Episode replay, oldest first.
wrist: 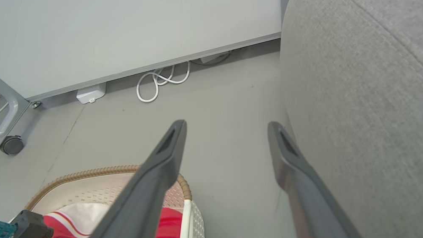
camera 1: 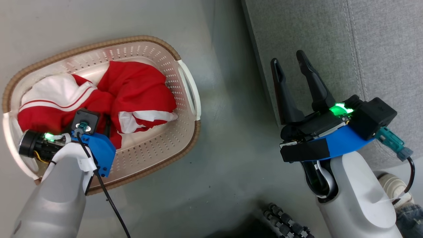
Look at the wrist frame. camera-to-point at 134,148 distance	58.1 centimetres
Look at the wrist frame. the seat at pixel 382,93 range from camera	11.8 centimetres
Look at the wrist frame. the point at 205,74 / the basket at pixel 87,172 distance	46.0 centimetres
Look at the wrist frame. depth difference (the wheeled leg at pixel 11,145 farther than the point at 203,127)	12.7 centimetres
